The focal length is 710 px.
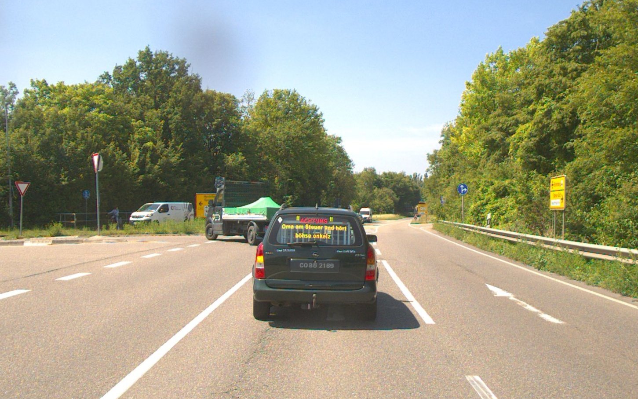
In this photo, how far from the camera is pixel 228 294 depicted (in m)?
11.8

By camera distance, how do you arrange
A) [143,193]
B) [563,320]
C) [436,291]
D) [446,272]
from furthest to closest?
[143,193]
[446,272]
[436,291]
[563,320]

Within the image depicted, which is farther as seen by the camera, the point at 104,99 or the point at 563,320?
the point at 104,99

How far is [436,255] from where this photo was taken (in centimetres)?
2234

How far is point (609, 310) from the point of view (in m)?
10.6

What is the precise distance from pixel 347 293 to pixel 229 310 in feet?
7.23

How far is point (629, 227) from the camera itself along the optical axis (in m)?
17.9

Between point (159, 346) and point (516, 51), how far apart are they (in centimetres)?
4754

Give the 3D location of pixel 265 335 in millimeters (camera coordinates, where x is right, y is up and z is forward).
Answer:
(-626, -1517, 8338)

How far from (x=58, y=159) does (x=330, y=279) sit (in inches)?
1835

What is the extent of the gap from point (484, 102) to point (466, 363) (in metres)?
43.7

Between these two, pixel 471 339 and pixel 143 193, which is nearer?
pixel 471 339

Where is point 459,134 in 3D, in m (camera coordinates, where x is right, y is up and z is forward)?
(12.09, 5.36, 60.94)

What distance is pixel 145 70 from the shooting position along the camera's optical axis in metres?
67.3

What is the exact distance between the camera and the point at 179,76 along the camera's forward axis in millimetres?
67900

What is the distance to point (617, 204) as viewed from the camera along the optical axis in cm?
1826

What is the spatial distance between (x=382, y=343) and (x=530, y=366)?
170cm

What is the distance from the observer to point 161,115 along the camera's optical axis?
6326cm

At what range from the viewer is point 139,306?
10.3m

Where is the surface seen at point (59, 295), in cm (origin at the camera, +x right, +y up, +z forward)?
(-412, -146, 1140)

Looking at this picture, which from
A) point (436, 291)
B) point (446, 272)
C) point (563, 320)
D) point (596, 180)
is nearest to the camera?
point (563, 320)

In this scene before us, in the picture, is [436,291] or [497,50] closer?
[436,291]

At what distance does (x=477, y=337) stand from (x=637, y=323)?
271 cm
